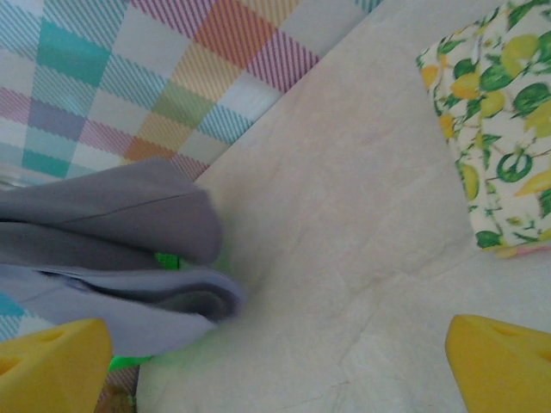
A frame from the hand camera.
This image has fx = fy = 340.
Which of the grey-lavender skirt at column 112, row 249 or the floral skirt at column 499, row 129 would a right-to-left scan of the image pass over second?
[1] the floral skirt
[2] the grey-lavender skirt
[2]
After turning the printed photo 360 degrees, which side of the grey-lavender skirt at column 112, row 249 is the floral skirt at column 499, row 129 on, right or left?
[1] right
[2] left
[1]
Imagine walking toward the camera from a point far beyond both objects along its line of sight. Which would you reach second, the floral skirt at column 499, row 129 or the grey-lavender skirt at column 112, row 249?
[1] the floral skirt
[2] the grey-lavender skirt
[1]
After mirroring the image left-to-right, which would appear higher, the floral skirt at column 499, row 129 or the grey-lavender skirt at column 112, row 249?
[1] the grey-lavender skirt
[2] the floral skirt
[2]
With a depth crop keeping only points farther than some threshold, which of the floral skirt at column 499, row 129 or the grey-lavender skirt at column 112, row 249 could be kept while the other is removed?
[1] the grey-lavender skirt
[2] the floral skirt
[1]
